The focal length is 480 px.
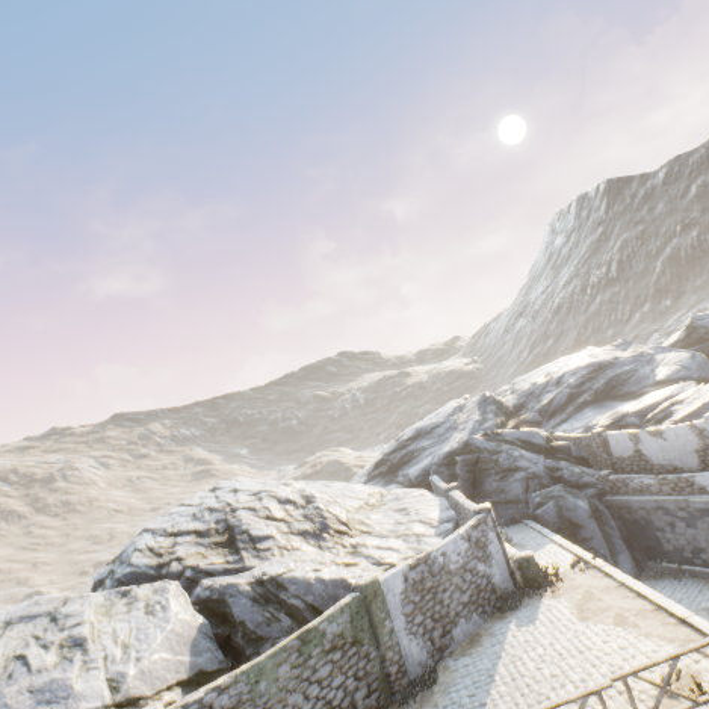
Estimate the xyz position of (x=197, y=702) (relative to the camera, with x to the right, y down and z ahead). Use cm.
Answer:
(-358, 800, 1190)

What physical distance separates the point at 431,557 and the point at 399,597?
1.78 meters

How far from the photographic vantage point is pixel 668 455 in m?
22.9

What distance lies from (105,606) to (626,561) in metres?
22.0

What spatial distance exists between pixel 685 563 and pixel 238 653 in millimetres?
19525

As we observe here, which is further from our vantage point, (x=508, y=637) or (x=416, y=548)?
(x=416, y=548)

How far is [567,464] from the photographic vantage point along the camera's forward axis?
2730 centimetres

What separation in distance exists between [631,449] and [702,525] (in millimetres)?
4460

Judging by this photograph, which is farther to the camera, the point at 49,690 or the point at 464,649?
the point at 464,649

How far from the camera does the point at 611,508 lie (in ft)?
82.4

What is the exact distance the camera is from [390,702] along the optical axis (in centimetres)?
1444

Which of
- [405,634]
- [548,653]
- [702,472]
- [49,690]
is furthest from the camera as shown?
[702,472]

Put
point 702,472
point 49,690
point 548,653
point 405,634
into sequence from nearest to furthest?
1. point 49,690
2. point 548,653
3. point 405,634
4. point 702,472

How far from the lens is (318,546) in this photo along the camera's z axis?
857 inches

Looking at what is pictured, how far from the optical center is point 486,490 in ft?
91.7

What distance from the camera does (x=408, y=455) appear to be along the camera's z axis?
37049 millimetres

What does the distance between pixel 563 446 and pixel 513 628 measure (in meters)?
14.4

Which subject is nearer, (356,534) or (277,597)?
(277,597)

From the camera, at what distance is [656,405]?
29.8 meters

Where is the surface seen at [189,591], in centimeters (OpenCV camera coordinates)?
(-612, 888, 1909)

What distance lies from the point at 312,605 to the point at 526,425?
76.6 feet

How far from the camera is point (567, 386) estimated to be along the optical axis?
36408 mm

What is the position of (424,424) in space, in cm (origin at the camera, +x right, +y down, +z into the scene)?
(566, 552, 3885)
